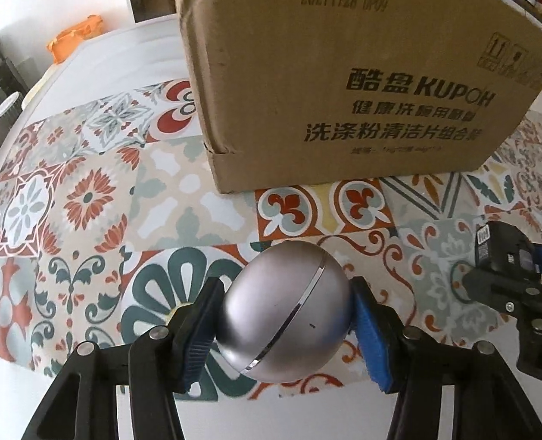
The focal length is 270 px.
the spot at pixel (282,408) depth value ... 114 mm
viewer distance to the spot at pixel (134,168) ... 188 mm
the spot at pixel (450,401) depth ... 107 mm
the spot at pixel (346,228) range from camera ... 165 mm
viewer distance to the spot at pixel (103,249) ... 156 mm
